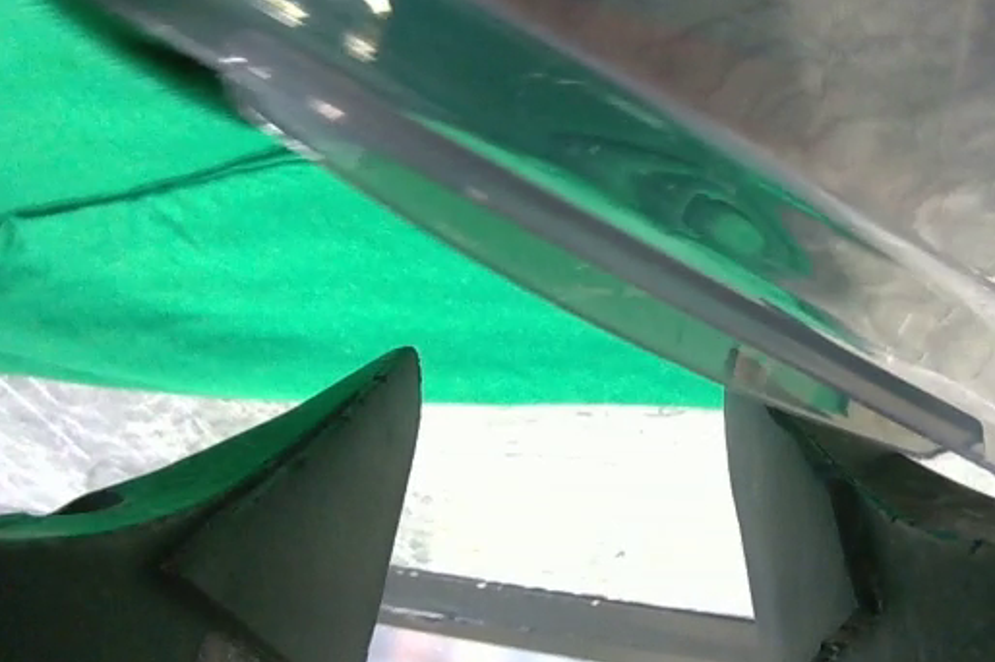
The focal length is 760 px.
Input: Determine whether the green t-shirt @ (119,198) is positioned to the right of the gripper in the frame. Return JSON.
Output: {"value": false}
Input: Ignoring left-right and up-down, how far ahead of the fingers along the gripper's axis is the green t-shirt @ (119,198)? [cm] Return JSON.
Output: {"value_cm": 10.0}
